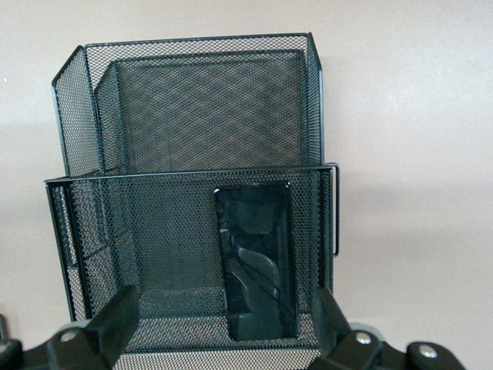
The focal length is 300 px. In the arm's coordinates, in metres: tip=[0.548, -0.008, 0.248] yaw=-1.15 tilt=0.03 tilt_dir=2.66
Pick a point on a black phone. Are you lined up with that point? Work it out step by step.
Black phone: at (254, 212)
Going straight down, the gripper lands at: (238, 234)
Gap right in the picture ~ 0.015 m
Gap up in the picture ~ 0.021 m
Picture right, in the arm's axes = (cos(yaw), sin(yaw)) = (cos(-1.15), sin(-1.15)) = (0.408, -0.913)
Picture up, in the arm's axes = (-sin(yaw), cos(yaw)) = (0.913, 0.408)
Move = gap right * picture right + gap up * picture up = 0.015 * (0.408, -0.913) + 0.021 * (0.913, 0.408) = (0.025, -0.005) m
Goal = tip + move = (0.548, -0.008) + (0.025, -0.005) = (0.573, -0.013) m
Distance to move = sqrt(0.025**2 + (-0.005)**2) = 0.025 m
Lined up (within 0.02 m)? 0.025 >= 0.02, so no
